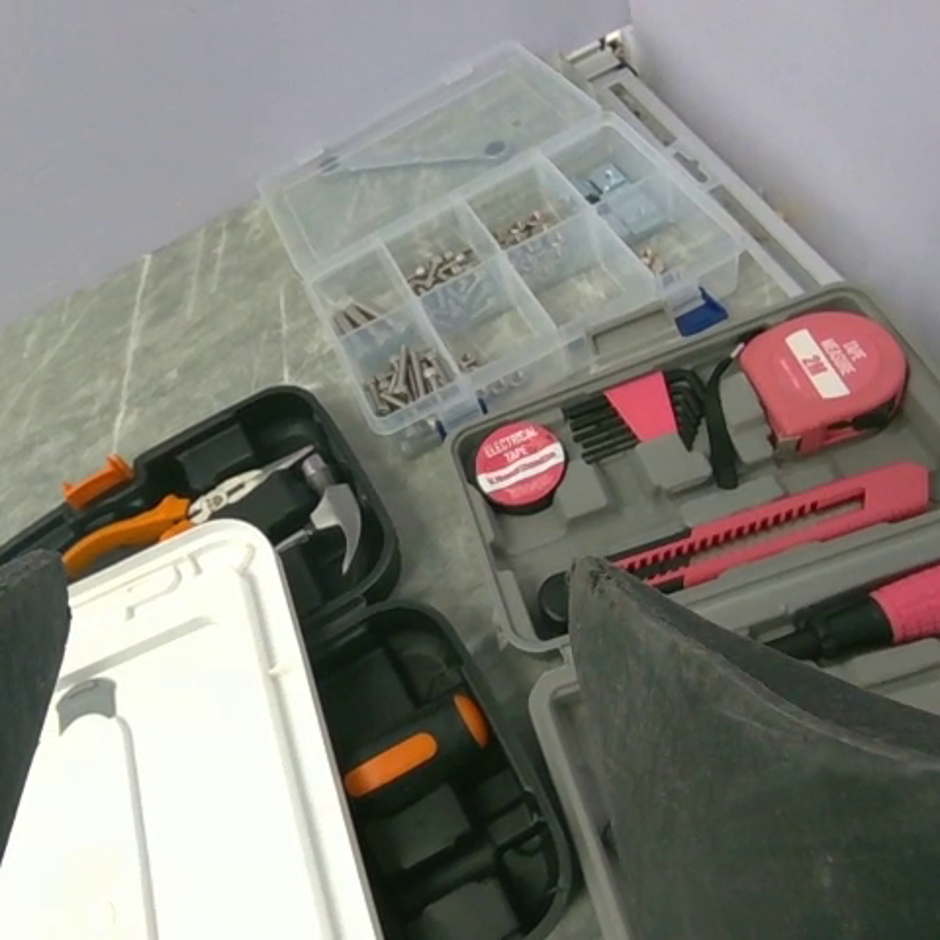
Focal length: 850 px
Query: Reading the camera's view from left to right, is the gripper reached after the white lid at <183, 833>?
A) yes
B) no
Result: A) yes
Query: Seen from the wrist camera, if a straight sideways move brings the gripper against the white lid at <183, 833>, which side of the white lid at <183, 833>, left or right, stays untouched?
A) left
B) right
Result: A) left
